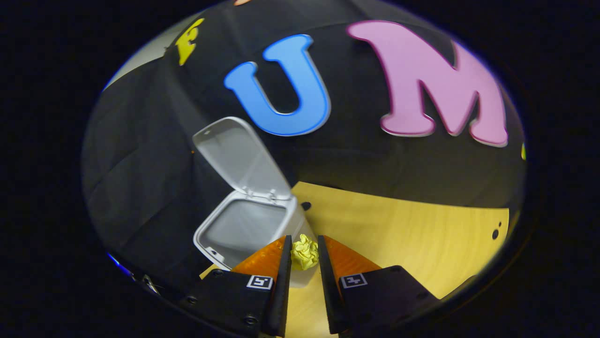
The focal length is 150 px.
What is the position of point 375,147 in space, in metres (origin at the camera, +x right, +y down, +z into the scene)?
(0.193, -0.074, 0.353)

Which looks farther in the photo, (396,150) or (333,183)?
(333,183)

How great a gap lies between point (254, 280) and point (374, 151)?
0.40 metres

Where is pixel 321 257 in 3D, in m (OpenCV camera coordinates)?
(0.016, 0.073, 0.097)

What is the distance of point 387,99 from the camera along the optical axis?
0.23 metres

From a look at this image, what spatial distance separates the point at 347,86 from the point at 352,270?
33.8cm

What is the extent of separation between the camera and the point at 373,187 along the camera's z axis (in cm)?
47.4

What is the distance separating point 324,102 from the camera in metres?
0.31

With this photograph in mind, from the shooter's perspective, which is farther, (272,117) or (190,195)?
(190,195)

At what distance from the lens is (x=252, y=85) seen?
29.8 cm

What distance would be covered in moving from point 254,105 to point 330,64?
0.22 metres

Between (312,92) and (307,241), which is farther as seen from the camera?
(312,92)

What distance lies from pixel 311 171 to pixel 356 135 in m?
0.22

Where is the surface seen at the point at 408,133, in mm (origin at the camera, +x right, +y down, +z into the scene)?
(238, -99, 262)

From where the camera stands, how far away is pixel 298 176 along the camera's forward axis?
1.853ft

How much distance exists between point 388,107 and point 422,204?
34.9 centimetres

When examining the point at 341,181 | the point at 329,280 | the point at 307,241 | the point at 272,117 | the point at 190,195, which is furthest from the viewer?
the point at 190,195

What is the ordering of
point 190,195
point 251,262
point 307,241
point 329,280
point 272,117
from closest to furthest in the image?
point 329,280 < point 251,262 < point 307,241 < point 272,117 < point 190,195

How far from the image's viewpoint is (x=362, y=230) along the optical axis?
427 millimetres

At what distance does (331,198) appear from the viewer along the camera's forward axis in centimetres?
61.0

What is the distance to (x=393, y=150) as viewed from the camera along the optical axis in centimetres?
32.5

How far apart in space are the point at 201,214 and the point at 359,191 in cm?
101.5

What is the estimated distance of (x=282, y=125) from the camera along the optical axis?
0.38m
